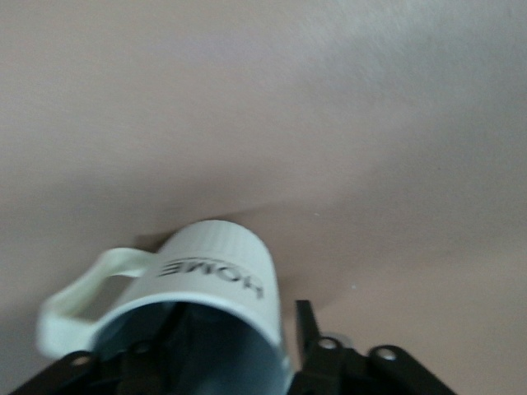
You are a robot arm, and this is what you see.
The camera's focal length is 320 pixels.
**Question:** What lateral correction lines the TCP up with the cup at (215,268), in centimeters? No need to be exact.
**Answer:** 1 centimeter left or so.

